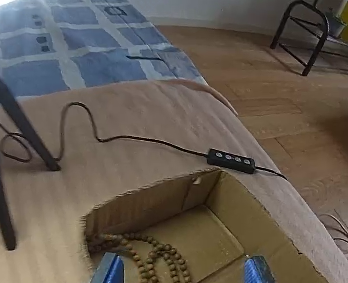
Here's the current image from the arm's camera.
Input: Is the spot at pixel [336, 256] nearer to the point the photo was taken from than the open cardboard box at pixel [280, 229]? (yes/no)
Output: No.
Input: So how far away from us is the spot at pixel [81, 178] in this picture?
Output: Around 35.4 cm.
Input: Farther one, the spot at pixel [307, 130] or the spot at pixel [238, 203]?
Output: The spot at pixel [307, 130].
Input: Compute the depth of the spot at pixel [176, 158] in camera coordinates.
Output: Around 41.1 cm.
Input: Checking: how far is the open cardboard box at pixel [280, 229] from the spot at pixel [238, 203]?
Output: Around 5.4 cm.
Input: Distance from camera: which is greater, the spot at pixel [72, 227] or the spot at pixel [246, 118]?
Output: The spot at pixel [246, 118].
